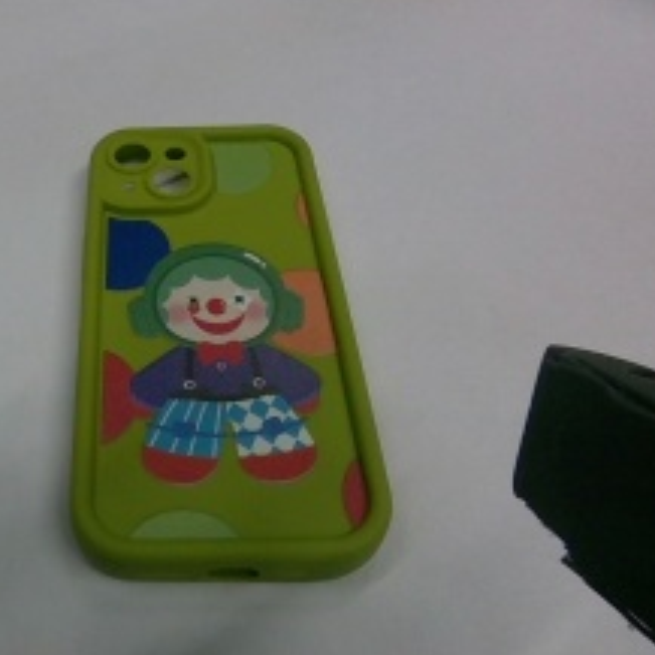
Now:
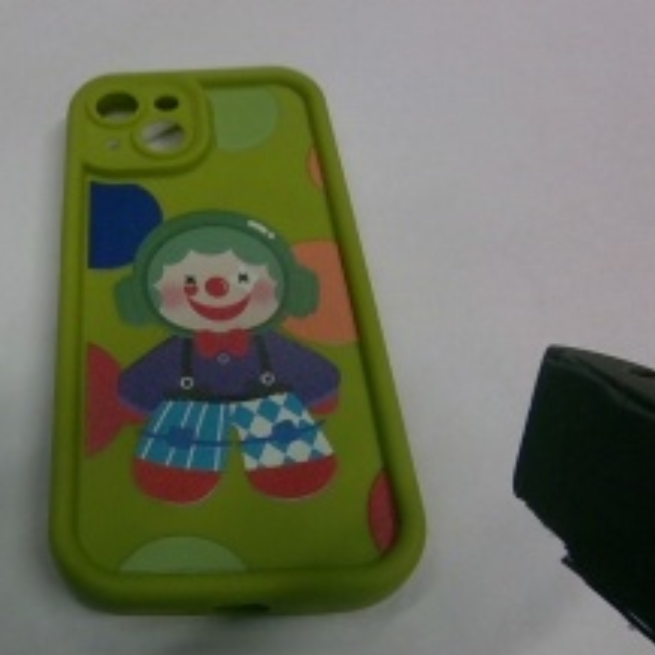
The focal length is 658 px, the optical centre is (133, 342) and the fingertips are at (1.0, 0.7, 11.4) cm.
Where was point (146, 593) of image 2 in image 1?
[153, 555]
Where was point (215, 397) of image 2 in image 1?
[213, 397]
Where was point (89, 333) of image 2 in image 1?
[105, 343]
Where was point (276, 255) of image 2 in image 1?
[267, 281]
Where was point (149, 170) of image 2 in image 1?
[159, 209]
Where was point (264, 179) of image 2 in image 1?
[258, 218]
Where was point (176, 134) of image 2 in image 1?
[183, 180]
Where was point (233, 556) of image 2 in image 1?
[227, 527]
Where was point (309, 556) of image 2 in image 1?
[292, 529]
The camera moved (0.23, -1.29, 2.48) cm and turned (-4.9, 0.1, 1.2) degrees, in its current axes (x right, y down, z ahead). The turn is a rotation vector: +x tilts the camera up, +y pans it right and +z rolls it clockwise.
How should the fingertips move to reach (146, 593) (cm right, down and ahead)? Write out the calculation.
Match in image 1: (153, 555)
Lens distortion: small
With the camera's turn undone = (153, 555) rotated by (4.9, -0.1, -1.2) degrees = (155, 494)
Shift in y = 494 - 593 = -99 px
Pixels from centre = 494 - 342 = 152 px
Depth = (focal length × move down - pixels from centre × move ahead) / shift = (658 × (-1.29) - 152 × 2.48) / (-99) = (-848.82 - 376.96) / (-99) = -1225.78 / (-99) = 12.4 cm
Right of the camera = (x - centre x) × depth / focal length = (146 - 133) × 12.4 / 658 = 0.2 cm
Down from the camera = (y - centre y) × depth / focal length = (593 - 342) × 12.4 / 658 = 4.7 cm
From the fingertips = (right, down, depth) - fingertips = (0.2, 4.7, 12.4) - (1.0, 0.7, 11.4) = (-0.8, 4.0, 1.0) cm
Between the fingers? no
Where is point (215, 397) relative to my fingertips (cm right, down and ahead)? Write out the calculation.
Match in image 1: (213, 397)
Lens distortion: small
With the camera's turn undone = (213, 397) rotated by (4.9, -0.1, -1.2) degrees = (212, 339)
Shift in y = 339 - 397 = -58 px
Pixels from centre = 339 - 342 = -3 px
Depth = (focal length × move down - pixels from centre × move ahead) / shift = (658 × (-1.29) - (-3) × 2.48) / (-58) = (-848.82 - (-7.44)) / (-58) = -841.38 / (-58) = 14.5 cm
Right of the camera = (x - centre x) × depth / focal length = (215 - 133) × 14.5 / 658 = 1.8 cm
Down from the camera = (y - centre y) × depth / focal length = (397 - 342) × 14.5 / 658 = 1.2 cm
From the fingertips = (right, down, depth) - fingertips = (1.8, 1.2, 14.5) - (1.0, 0.7, 11.4) = (0.8, 0.5, 3.1) cm
Between the fingers? no
